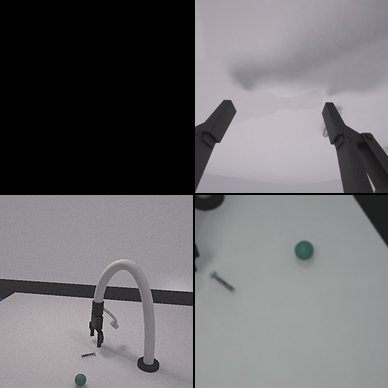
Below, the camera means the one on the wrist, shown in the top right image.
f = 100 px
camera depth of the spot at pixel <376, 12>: 7.1 cm.
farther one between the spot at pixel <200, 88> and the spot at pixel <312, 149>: The spot at pixel <312, 149>.
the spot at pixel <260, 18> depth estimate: 7.7 cm.
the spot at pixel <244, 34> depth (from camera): 8.4 cm.
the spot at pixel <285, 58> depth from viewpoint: 9.7 cm.
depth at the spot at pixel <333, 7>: 7.0 cm.
